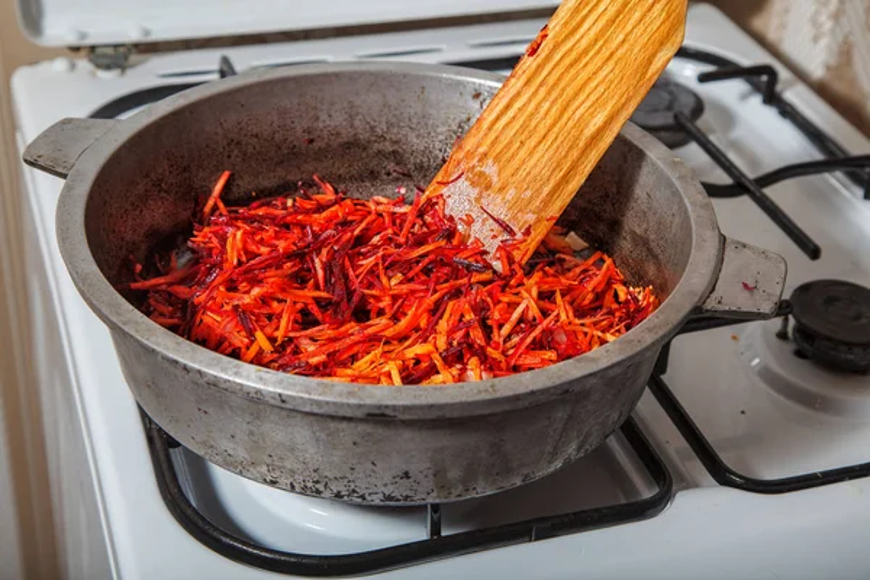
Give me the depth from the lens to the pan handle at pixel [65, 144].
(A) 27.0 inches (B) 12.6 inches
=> (A)
